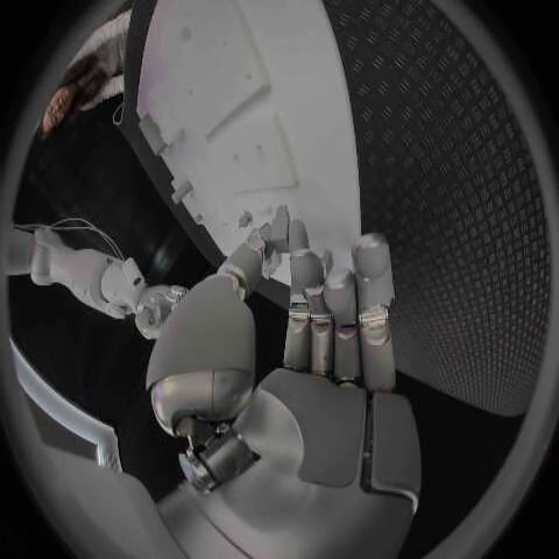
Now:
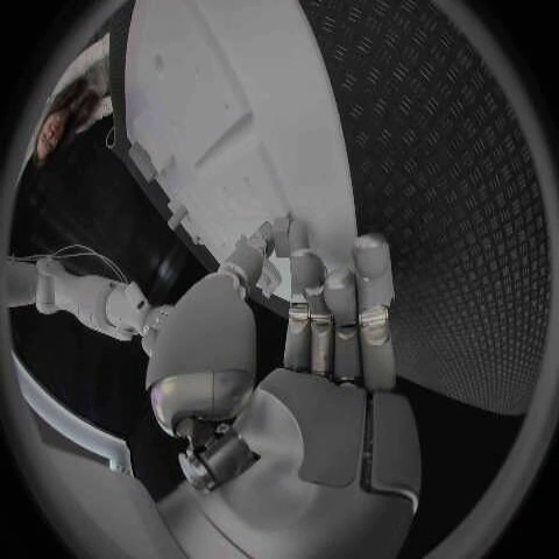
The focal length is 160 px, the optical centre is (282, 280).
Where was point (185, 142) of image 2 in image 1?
[199, 112]
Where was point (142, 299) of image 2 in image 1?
[138, 276]
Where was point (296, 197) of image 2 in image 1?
[306, 172]
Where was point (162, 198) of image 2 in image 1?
[165, 175]
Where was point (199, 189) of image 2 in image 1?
[207, 162]
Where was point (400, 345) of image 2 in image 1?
[397, 340]
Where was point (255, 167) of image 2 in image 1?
[269, 137]
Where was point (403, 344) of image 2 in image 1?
[400, 338]
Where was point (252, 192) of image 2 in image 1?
[262, 164]
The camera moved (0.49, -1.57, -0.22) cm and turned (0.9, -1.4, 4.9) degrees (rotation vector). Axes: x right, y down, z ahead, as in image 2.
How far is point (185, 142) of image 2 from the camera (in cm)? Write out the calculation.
In image 1: (199, 112)
Lens distortion: too large to triangulate
Depth ≈ 11.8 cm
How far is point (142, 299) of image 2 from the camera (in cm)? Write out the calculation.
In image 1: (138, 276)
Lens distortion: too large to triangulate
Depth ≈ 27.3 cm
